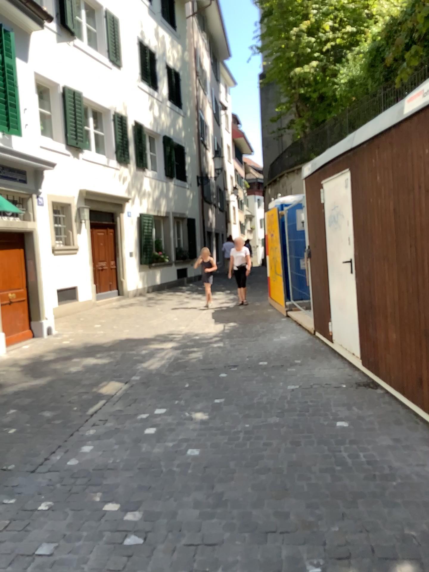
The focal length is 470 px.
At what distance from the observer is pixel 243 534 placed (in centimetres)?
247

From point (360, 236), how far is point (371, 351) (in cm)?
112

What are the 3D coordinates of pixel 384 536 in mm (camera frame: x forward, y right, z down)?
(2348, 848, 1264)

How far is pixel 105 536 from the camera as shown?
254 cm

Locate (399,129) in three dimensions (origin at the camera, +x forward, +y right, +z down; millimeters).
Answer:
(3529, 1392, -1167)

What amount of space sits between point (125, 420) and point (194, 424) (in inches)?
27.0

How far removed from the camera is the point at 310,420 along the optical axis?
3.87 meters

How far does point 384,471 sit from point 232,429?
1.26 metres

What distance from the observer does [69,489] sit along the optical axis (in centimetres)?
308

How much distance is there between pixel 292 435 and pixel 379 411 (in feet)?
2.82

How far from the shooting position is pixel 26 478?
10.8ft

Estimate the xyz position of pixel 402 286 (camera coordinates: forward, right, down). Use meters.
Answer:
(3.68, 1.47, 0.01)

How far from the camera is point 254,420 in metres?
3.97

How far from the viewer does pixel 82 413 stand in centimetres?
448

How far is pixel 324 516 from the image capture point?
255 cm

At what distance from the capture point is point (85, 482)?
124 inches

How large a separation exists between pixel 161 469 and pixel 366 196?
2.96 m
